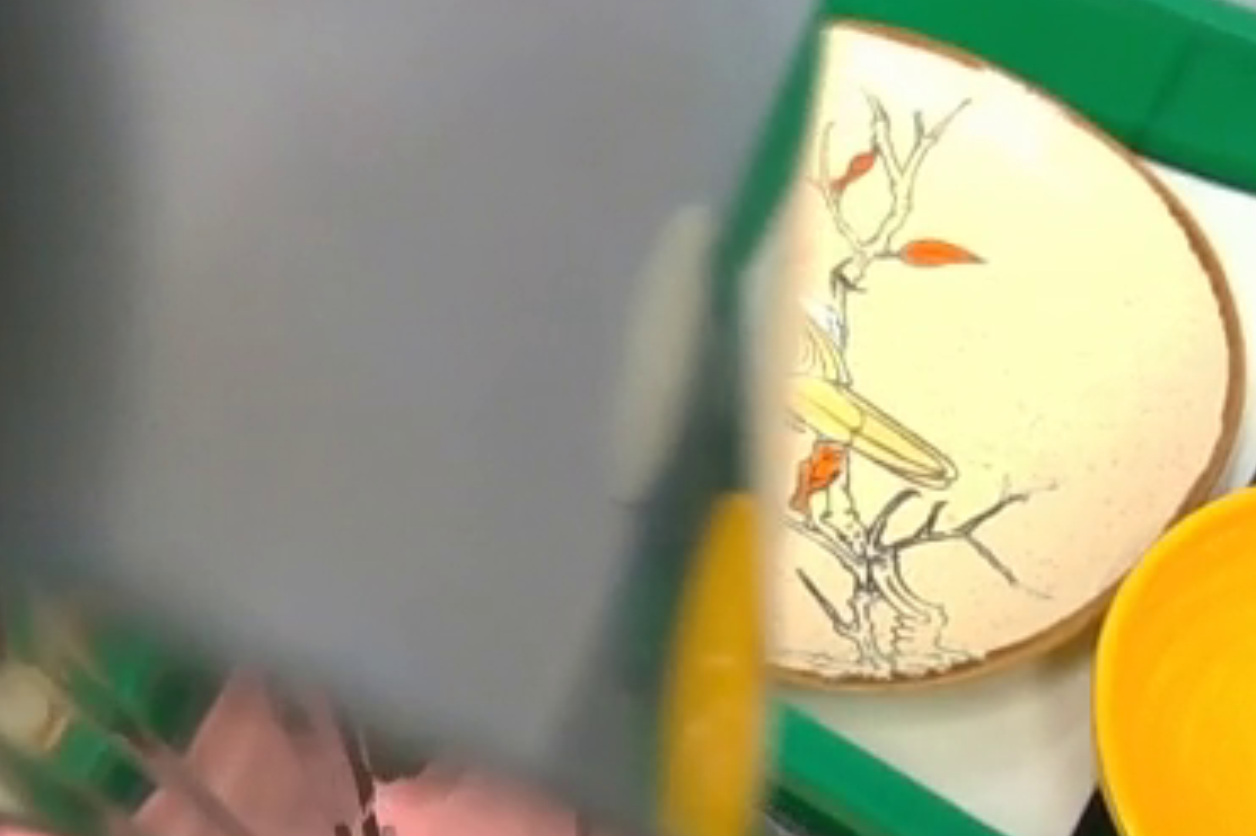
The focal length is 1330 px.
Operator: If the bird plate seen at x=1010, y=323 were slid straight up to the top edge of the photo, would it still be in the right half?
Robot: Yes
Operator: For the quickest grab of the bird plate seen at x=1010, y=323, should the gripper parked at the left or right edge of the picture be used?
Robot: Right
